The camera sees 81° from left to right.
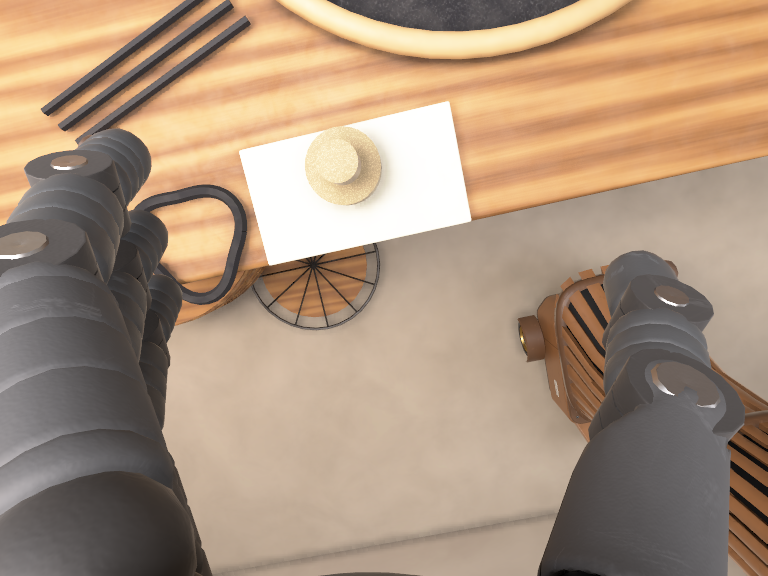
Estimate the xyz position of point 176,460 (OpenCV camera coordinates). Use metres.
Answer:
(-0.762, 0.634, 1.653)

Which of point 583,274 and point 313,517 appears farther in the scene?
point 313,517

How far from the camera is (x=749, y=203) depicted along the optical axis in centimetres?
145.0

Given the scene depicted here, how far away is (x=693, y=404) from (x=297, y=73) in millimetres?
781

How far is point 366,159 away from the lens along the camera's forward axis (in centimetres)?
69.6

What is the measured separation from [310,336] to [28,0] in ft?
3.589

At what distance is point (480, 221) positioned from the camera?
1.480m

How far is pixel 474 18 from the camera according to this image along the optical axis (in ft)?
2.319

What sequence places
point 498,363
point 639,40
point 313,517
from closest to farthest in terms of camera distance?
1. point 639,40
2. point 498,363
3. point 313,517

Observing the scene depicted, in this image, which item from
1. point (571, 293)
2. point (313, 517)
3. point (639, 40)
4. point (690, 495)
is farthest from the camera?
point (313, 517)

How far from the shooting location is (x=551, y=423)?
5.227 feet

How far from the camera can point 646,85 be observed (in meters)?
0.728

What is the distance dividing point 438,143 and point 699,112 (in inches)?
16.80

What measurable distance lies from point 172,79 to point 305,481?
1.399 meters

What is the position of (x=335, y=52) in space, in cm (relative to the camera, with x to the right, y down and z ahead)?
(-7.9, -38.3, 73.1)

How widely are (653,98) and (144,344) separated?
0.855 metres

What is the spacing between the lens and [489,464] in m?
1.625

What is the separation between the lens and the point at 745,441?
784 mm

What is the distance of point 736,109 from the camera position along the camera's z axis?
731mm

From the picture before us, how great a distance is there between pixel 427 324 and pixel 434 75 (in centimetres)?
94.0

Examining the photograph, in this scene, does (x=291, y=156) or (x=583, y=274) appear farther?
(x=583, y=274)

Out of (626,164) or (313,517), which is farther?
(313,517)

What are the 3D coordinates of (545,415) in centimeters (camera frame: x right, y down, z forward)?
(57.0, 45.0, 158.9)
